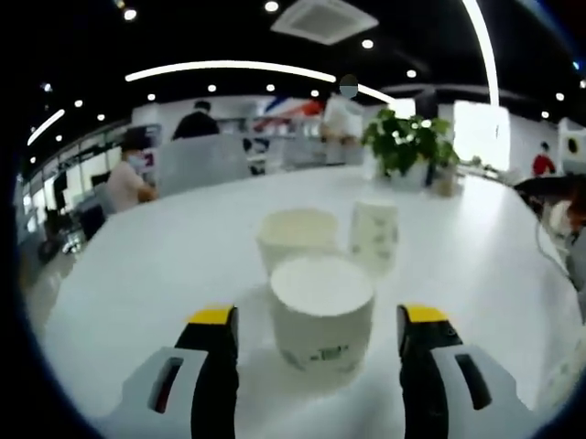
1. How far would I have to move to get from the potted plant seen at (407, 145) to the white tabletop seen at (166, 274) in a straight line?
Around 71.2cm
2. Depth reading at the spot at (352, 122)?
Around 131.9cm
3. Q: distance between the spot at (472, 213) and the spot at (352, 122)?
Around 118.2cm
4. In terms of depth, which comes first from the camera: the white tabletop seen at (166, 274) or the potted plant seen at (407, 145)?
The white tabletop
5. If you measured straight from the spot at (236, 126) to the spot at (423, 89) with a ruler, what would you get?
Around 482.1cm
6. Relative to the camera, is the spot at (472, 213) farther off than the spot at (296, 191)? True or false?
False
